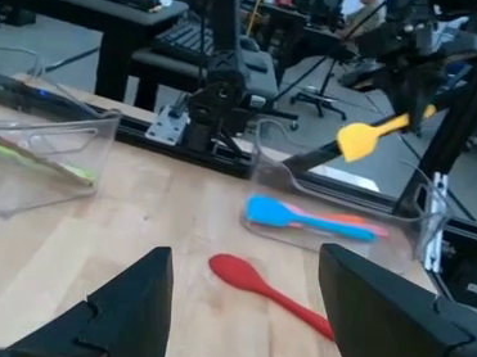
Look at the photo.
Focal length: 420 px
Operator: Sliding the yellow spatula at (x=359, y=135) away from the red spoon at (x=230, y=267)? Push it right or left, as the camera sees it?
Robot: Right.
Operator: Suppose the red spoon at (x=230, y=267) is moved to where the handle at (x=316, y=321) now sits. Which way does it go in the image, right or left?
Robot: Right.
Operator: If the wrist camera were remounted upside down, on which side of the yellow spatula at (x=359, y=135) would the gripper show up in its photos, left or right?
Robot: Right.
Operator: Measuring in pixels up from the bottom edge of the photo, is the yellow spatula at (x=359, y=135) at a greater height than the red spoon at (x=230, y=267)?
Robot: Yes.
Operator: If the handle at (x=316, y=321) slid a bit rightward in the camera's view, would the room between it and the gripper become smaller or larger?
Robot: Larger.
